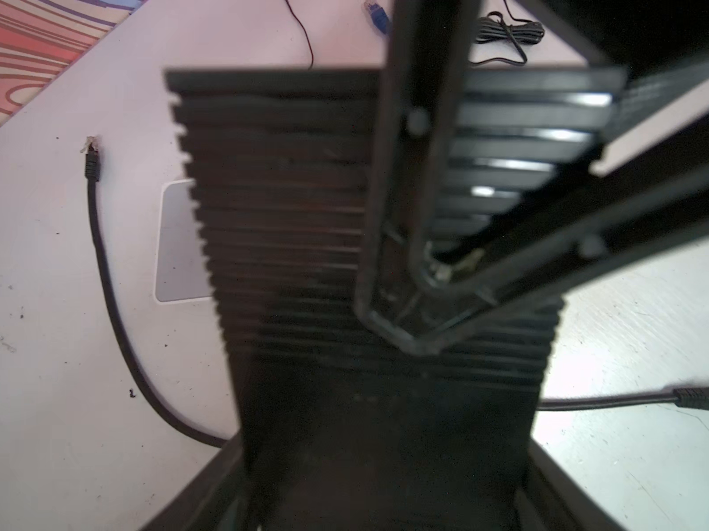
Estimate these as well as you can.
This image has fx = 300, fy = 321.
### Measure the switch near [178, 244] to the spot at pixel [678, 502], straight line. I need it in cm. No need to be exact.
roughly 42 centimetres

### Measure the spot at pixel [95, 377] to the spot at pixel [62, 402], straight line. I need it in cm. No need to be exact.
roughly 3 centimetres

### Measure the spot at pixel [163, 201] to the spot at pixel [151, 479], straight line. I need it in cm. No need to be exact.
roughly 21 centimetres

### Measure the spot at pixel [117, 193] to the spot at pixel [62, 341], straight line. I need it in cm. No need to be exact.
roughly 14 centimetres

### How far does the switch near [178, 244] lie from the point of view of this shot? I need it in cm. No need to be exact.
I'd say 27 centimetres.

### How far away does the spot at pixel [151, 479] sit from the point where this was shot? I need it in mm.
The spot at pixel [151, 479] sits about 256 millimetres away.

